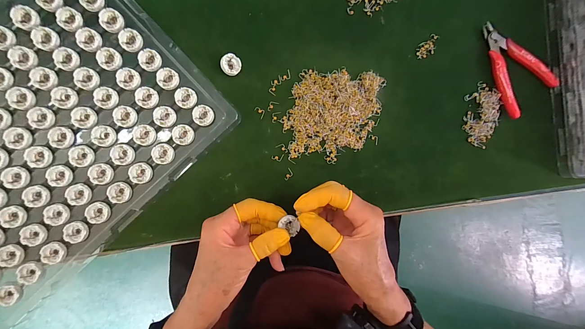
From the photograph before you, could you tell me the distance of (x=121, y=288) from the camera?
0.974 meters

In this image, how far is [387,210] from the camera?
1.078 ft

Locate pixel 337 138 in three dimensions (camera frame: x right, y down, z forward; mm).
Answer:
(55, -33, 317)

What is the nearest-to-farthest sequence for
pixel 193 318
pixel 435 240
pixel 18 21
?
1. pixel 193 318
2. pixel 18 21
3. pixel 435 240

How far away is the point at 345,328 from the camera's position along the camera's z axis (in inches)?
10.90

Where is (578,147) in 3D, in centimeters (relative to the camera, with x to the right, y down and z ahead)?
(37.0, -2.2, 33.2)

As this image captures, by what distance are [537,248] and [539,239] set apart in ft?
0.141

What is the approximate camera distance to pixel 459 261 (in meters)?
1.099

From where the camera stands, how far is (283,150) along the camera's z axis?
313mm

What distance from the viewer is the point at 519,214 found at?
44.33 inches

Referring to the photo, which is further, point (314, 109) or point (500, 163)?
point (500, 163)

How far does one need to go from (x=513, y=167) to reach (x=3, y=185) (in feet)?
2.044

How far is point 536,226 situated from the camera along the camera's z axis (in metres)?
1.122

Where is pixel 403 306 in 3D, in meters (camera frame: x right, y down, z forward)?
(0.115, 0.147, 0.264)

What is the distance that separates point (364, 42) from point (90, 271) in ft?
3.793

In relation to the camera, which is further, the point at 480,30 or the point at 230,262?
the point at 480,30

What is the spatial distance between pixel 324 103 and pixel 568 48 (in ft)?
1.076

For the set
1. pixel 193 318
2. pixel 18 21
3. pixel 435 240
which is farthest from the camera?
pixel 435 240

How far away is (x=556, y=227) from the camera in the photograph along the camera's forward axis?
3.674 feet

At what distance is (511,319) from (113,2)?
167.0 cm

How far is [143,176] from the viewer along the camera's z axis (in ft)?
0.946

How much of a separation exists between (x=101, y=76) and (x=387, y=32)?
0.340 m

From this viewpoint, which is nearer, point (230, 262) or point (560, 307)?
point (230, 262)
